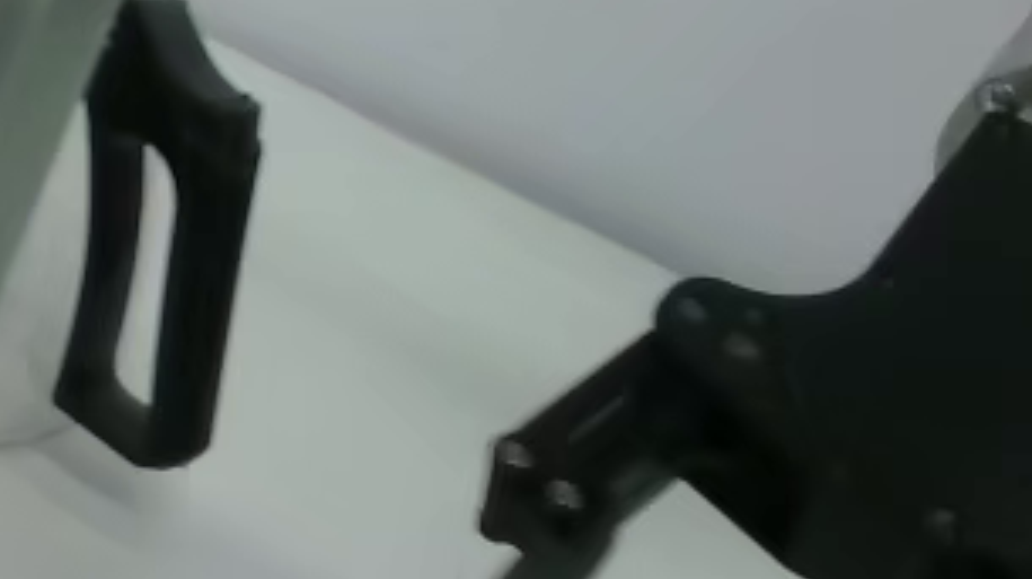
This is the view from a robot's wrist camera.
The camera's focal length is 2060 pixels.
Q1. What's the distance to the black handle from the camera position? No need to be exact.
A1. 46 cm

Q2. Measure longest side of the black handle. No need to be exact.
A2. 11 cm

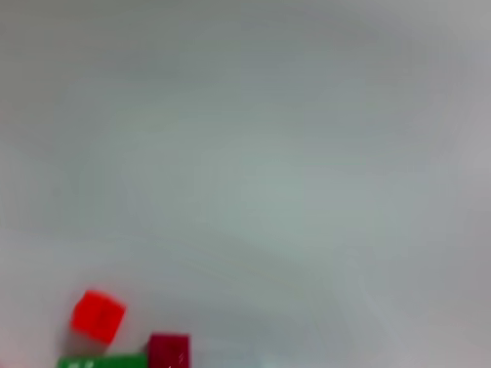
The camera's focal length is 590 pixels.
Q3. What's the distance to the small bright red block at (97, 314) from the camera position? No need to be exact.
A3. 21 cm

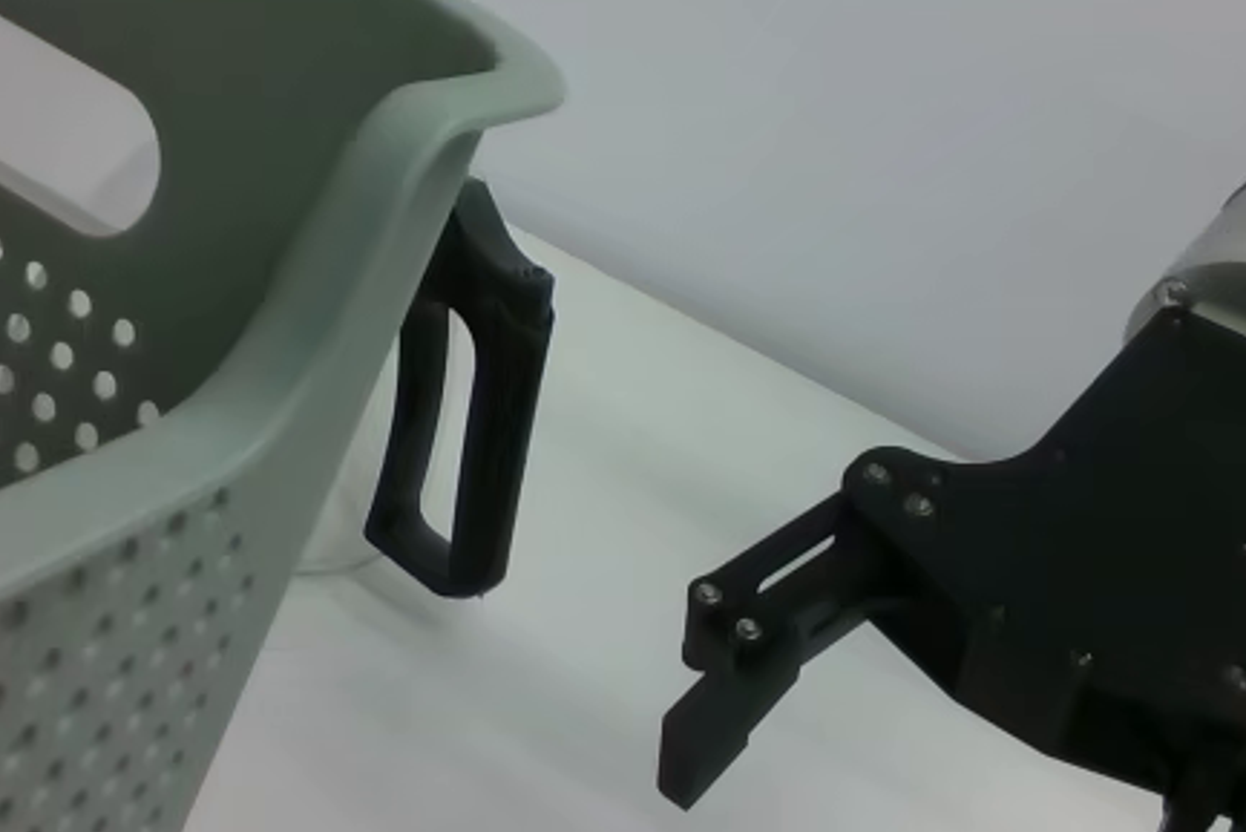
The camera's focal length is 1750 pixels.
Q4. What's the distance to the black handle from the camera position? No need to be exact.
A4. 44 cm

